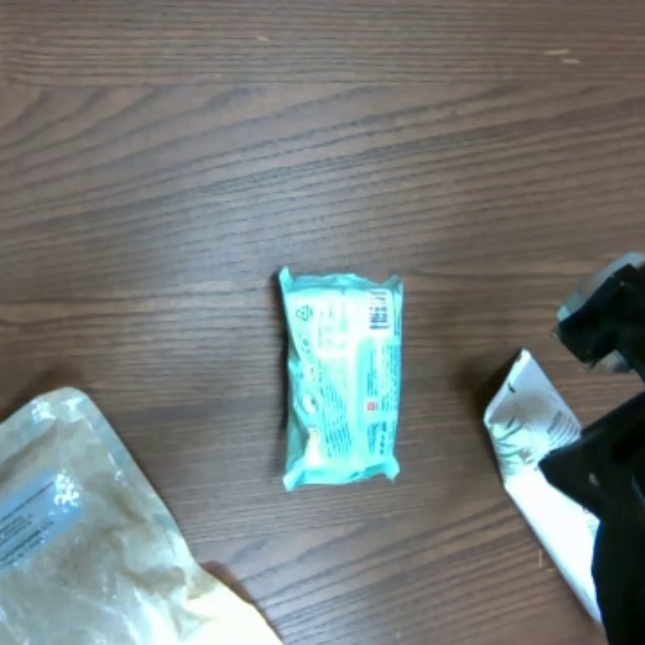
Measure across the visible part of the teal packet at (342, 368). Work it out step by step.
Real size: about 12.6 cm
Edges: (340, 275), (345, 483)
Size in the image = sqrt((345 - 340)^2 + (483 - 275)^2) = 208 px
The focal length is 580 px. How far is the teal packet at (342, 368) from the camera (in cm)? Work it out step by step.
Distance = focal length * real size / size in the image = 580 * 12.6 / 208 = 35.1 cm
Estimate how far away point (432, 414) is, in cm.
38.9
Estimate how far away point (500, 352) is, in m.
0.398
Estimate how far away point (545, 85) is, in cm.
40.0
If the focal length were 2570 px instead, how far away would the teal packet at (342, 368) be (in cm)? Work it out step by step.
Distance = focal length * real size / size in the image = 2570 * 12.6 / 208 = 155.7 cm
